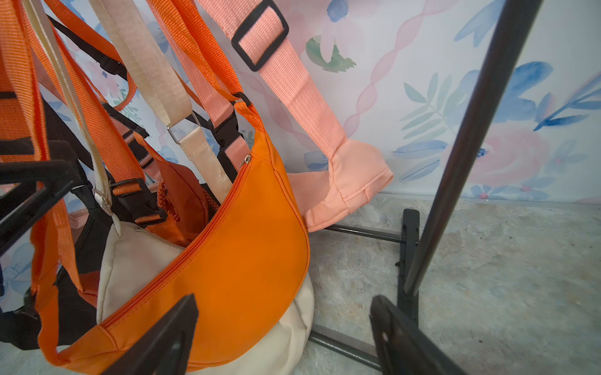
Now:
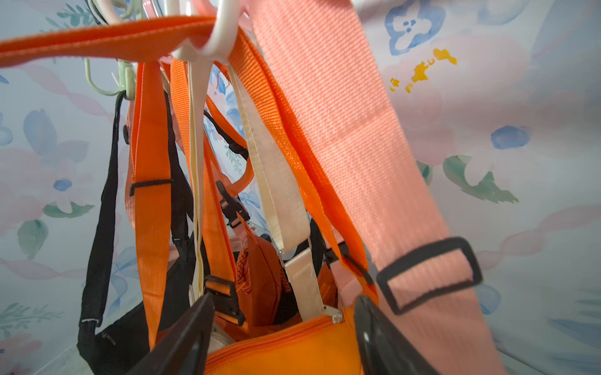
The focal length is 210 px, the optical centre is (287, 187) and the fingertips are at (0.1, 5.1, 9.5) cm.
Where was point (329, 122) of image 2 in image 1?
out of view
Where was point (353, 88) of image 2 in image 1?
out of view
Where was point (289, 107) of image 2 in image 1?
out of view
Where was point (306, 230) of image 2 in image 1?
[186, 99]
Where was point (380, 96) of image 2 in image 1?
out of view
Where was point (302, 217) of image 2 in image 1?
[178, 83]
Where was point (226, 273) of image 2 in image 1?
[132, 172]
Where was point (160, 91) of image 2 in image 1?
out of view
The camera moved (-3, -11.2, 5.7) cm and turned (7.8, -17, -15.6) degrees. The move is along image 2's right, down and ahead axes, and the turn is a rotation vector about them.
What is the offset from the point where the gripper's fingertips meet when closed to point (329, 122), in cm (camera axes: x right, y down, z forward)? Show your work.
In image 1: out of view, so can't triangulate
Depth ≈ 9.2 cm
Right of the camera = (x − centre x) × depth ÷ focal length = (329 − 287) × 9.2 ÷ 210 = 1.8 cm
Down from the camera = (y − centre y) × depth ÷ focal length = (122 − 187) × 9.2 ÷ 210 = -2.8 cm
Offset = (right, down, depth) − fingertips = (1.8, -2.8, 9.2) − (0.1, 5.1, 9.5) = (1.7, -7.9, -0.3) cm
Would the fingertips close on that exact spot? no
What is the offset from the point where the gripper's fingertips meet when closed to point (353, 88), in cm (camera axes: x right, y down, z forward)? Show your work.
In image 1: out of view, so can't triangulate
Depth ≈ 8.7 cm
Right of the camera ≈ 2.8 cm
Down from the camera ≈ -3.8 cm
Offset = (right, down, depth) − fingertips = (2.8, -3.8, 8.7) − (0.1, 5.1, 9.5) = (2.7, -8.9, -0.8) cm
Would the fingertips close on that exact spot? no
